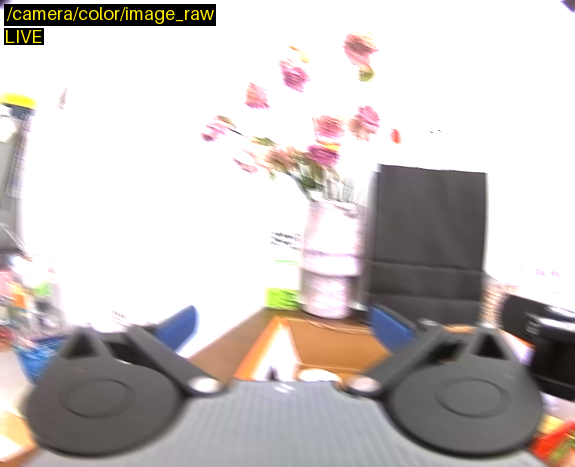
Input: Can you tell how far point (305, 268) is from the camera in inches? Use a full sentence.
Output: The depth of point (305, 268) is 21.8 inches.
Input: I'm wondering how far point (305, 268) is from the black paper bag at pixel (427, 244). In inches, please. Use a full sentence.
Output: Between the black paper bag at pixel (427, 244) and point (305, 268), the distance is 10.0 inches.
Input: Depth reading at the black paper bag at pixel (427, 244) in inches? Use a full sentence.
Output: The distance between the camera and the black paper bag at pixel (427, 244) comes out to 18.8 inches.
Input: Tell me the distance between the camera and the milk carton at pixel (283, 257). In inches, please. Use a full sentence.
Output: The milk carton at pixel (283, 257) appears at a camera distance of 23.0 inches.
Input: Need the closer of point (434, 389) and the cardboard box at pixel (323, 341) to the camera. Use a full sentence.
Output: In the comparison between point (434, 389) and the cardboard box at pixel (323, 341), the closer to the camera is point (434, 389).
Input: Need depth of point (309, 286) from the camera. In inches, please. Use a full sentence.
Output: The distance between the lens and point (309, 286) is 22.3 inches.
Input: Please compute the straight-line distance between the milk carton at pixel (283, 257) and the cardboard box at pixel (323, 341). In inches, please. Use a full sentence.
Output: The segment joining the milk carton at pixel (283, 257) and the cardboard box at pixel (323, 341) has a length of 11.1 inches.
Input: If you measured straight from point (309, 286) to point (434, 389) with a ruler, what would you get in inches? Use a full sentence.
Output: As the crow flies, point (309, 286) to point (434, 389) is 20.5 inches.
